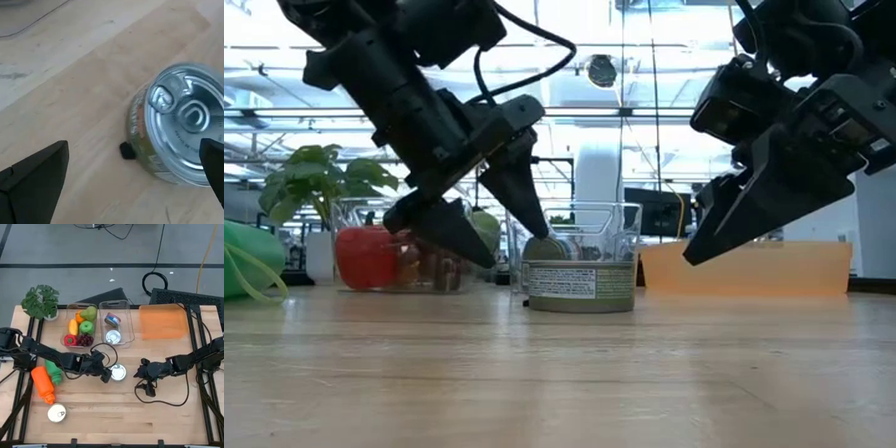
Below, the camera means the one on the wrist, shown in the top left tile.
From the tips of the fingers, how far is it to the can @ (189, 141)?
4.6 centimeters
